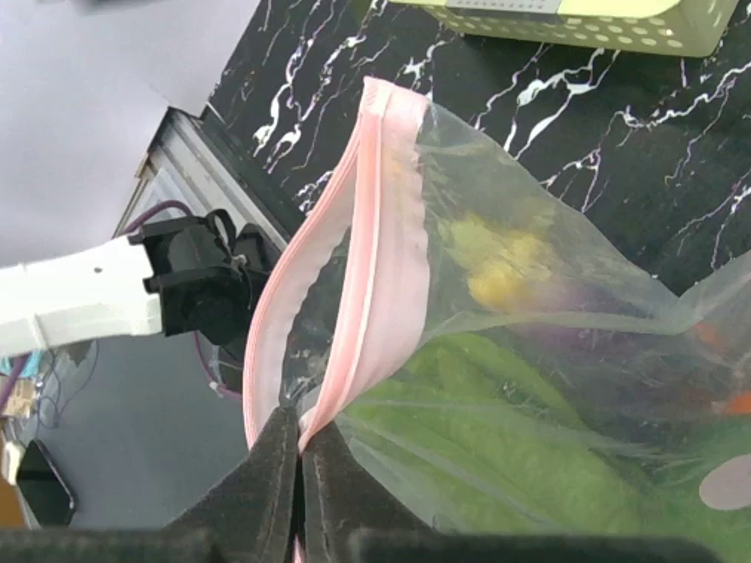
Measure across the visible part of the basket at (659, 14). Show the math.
Physical size ≈ 17.8 cm
Edge pixels: (433, 14), (729, 14)
Size in pixels = 729 - 433 = 296 px
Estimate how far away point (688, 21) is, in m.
0.333
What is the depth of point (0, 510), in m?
1.303
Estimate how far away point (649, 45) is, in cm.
37.3
